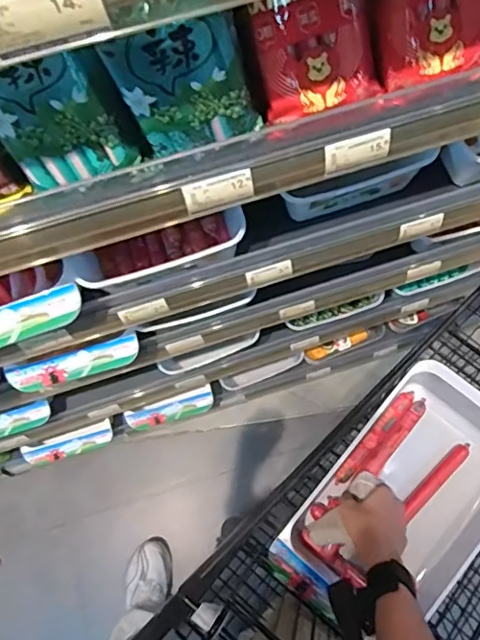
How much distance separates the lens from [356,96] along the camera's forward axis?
1.596 ft

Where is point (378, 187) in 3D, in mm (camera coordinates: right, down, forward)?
(186, -175, 714)

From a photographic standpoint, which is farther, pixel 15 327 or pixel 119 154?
pixel 15 327

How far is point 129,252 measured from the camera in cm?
73.4

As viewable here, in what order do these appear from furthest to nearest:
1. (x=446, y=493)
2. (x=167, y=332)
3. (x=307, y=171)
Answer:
(x=167, y=332) > (x=446, y=493) > (x=307, y=171)

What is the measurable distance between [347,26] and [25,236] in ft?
1.111

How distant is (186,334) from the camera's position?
0.959 metres

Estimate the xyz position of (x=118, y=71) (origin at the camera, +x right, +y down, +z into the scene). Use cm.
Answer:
(-8.4, -17.4, 39.9)

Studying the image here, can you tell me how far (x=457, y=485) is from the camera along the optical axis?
30.44 inches

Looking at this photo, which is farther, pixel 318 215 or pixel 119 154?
pixel 318 215

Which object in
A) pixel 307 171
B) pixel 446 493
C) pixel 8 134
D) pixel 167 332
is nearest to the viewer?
pixel 8 134

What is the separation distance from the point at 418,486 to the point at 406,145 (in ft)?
1.587

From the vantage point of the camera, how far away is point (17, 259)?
1.780ft

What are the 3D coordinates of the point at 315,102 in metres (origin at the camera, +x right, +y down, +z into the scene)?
(0.068, -0.190, 0.481)

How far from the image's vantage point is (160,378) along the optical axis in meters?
1.144

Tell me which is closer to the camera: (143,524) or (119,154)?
(119,154)

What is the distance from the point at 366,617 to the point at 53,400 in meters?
0.815

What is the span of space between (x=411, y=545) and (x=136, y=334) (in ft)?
1.770

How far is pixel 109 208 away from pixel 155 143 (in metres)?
0.081

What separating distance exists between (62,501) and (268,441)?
1.963ft

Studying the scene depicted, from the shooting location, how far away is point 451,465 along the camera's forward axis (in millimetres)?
746

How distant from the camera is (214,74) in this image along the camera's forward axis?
42.2 centimetres

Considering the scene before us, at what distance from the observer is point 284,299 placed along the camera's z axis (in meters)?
0.929
